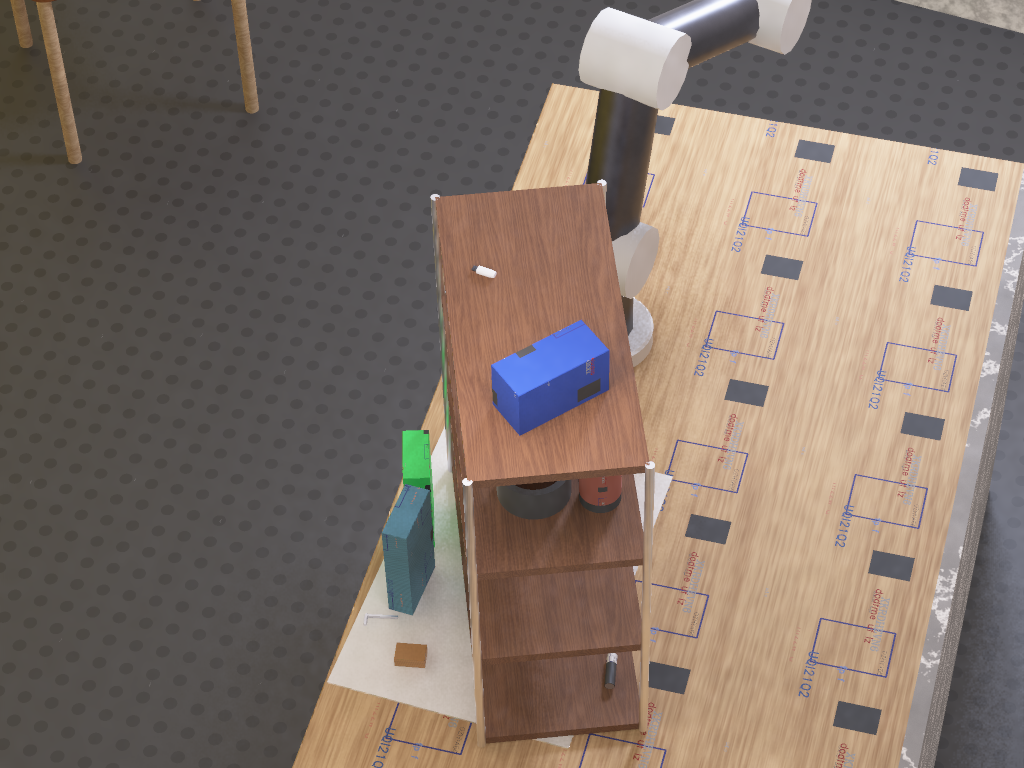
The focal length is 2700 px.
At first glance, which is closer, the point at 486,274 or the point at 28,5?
the point at 486,274

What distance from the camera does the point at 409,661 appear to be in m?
3.650

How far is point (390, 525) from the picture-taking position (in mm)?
3601

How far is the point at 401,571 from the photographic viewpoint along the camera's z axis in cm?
364.5

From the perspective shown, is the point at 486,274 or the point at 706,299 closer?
the point at 486,274

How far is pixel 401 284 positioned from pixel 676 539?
158.8 centimetres

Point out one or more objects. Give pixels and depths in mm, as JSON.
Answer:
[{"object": "battery", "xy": [610, 671], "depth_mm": 3615}]

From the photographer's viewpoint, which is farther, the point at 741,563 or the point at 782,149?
the point at 782,149

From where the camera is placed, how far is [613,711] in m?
3.590

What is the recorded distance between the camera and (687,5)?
12.353 ft

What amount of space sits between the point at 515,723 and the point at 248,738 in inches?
43.73

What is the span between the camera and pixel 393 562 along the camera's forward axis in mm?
3636

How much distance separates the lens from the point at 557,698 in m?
3.606

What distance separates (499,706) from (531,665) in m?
0.078

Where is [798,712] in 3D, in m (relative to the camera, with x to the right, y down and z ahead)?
(0.382, 0.438, 3.603)

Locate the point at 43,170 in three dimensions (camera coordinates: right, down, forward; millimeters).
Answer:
(-952, -434, 5491)

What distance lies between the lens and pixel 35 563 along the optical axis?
4.838 metres

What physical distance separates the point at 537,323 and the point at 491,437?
189 millimetres
